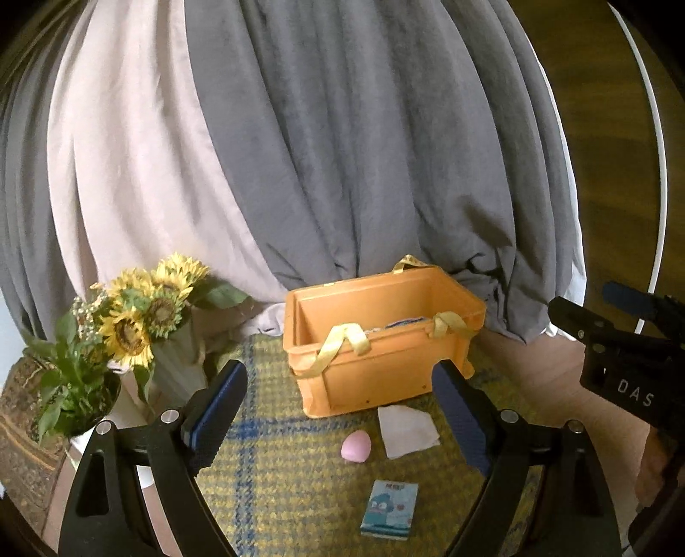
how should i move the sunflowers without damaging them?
hold the vase, not the petals
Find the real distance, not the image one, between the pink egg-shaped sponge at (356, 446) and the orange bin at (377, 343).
about 138 millimeters
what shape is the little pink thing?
rounded, like an egg
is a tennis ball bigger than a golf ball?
yes, a tennis ball is quite a bit bigger than a golf ball.
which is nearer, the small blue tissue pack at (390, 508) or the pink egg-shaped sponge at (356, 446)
the small blue tissue pack
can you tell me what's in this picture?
a gripper is reaching toward an orange bin and a few small items on a plaid blanket, with flowers, a potted plant and long curtains around them.
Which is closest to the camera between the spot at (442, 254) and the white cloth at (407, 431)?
the white cloth at (407, 431)
